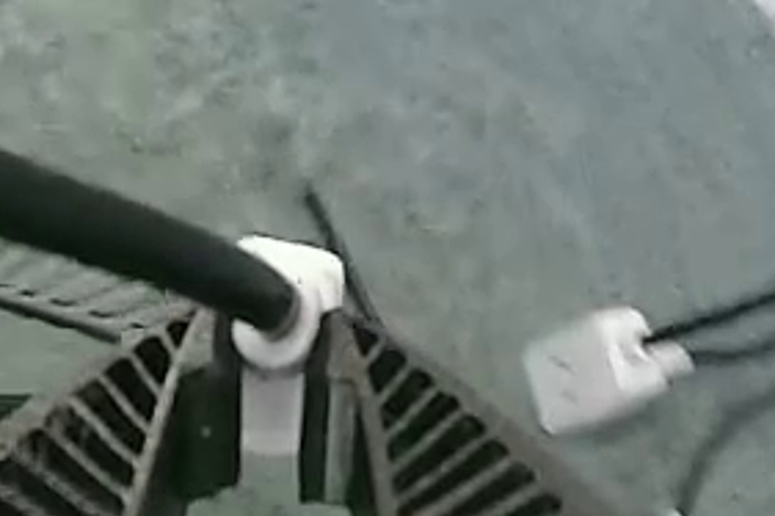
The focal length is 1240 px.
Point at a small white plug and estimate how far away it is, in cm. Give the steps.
Position in the image: (597, 371)
Edges: (580, 320), (625, 411)
Apparent span = sqrt((625 - 580)**2 + (411 - 320)**2) = 102 px
Physical span ~ 3.2 cm
Distance = focal length * physical span / apparent span = 1240 * 3.2 / 102 = 38.9 cm
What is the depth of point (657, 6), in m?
0.542
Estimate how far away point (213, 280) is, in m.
0.103
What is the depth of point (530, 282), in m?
0.451
